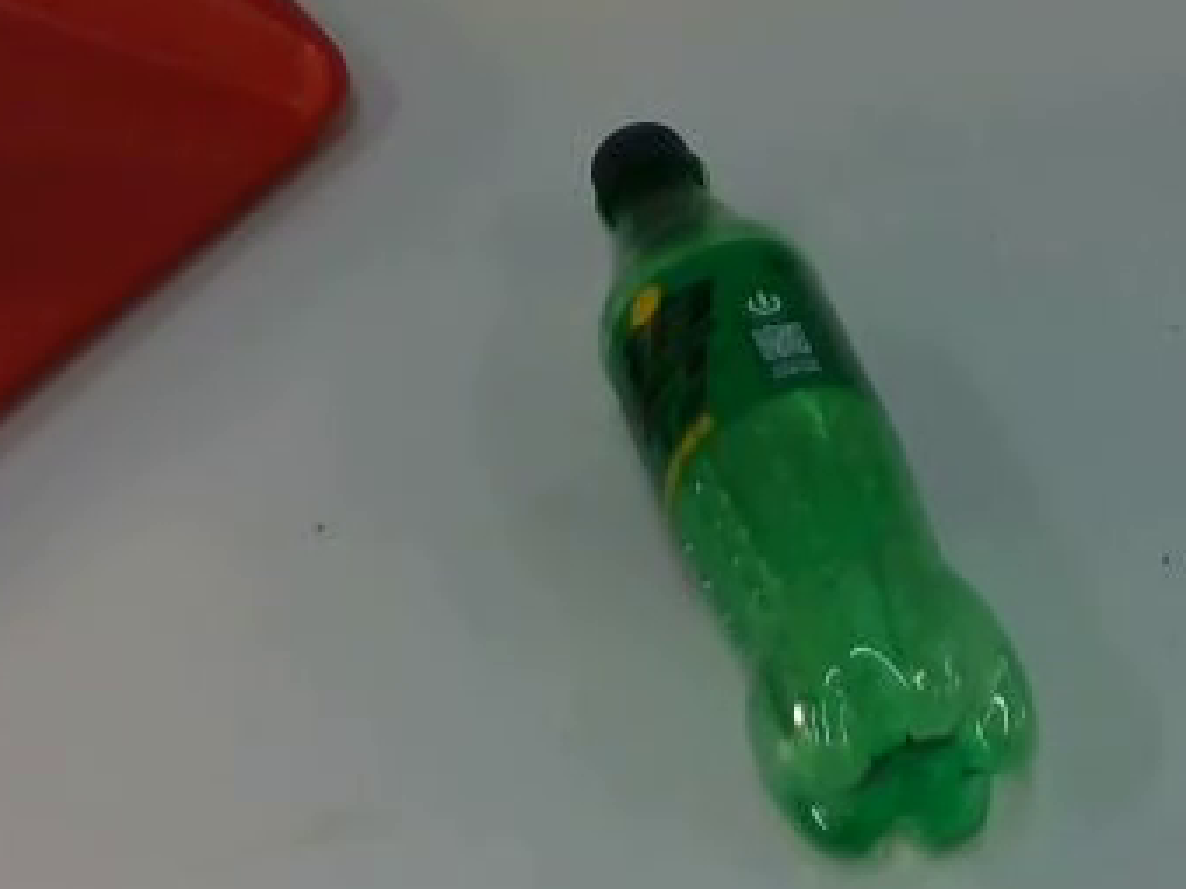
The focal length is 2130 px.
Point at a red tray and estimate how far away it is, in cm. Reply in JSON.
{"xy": [47, 82], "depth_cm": 68.1}
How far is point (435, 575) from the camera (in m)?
0.537
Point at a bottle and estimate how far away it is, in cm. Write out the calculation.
Pixel: (886, 677)
Edges: (680, 541), (893, 434)
Apparent span = √((893 − 680)² + (541 − 434)²) = 238 px
Physical span ≈ 5.5 cm
Depth = focal length × physical span / apparent span = 2130 × 5.5 / 238 = 49.2 cm
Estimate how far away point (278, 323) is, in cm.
60.5
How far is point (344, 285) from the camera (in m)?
0.614
